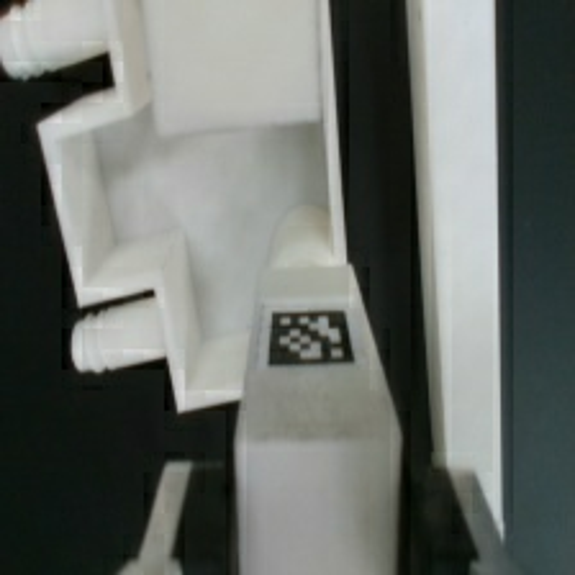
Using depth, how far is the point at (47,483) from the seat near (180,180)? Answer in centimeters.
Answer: I'd say 12.6 cm.
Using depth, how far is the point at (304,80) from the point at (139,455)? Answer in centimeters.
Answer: I'd say 14.0 cm.
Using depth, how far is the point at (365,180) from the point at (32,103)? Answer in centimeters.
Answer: I'd say 13.7 cm.
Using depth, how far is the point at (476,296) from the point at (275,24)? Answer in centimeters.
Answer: I'd say 8.2 cm.
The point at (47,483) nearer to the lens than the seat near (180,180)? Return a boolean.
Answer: False
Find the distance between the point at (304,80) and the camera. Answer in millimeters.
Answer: Depth: 121 mm.
